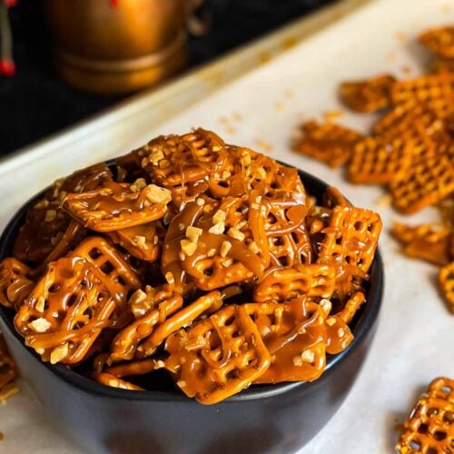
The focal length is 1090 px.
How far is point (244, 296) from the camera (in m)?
0.35
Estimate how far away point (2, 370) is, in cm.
40.5
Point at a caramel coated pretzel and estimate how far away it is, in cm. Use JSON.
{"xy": [119, 205], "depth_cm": 34.3}
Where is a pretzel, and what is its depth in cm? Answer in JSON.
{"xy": [65, 310], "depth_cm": 33.4}
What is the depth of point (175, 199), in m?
0.35
